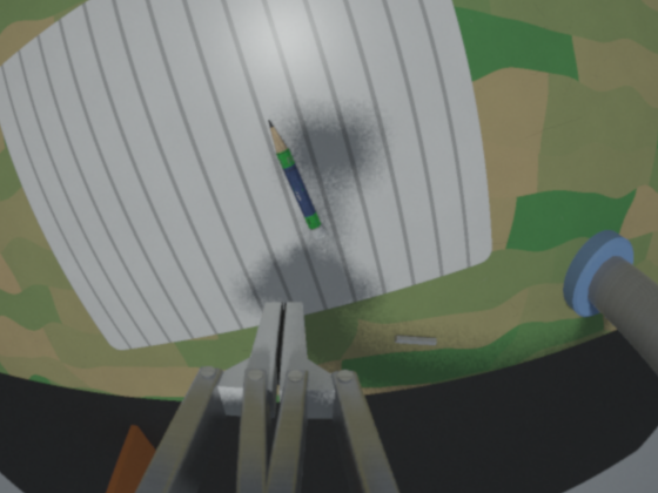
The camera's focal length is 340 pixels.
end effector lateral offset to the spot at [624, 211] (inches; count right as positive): 12.6
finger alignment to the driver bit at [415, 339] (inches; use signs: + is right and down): 3.9, 4.3
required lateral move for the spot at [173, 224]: left
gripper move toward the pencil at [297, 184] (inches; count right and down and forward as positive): 0.1, -1.1, 3.7
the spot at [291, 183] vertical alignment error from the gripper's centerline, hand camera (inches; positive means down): -1.2
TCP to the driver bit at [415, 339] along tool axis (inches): 3.8
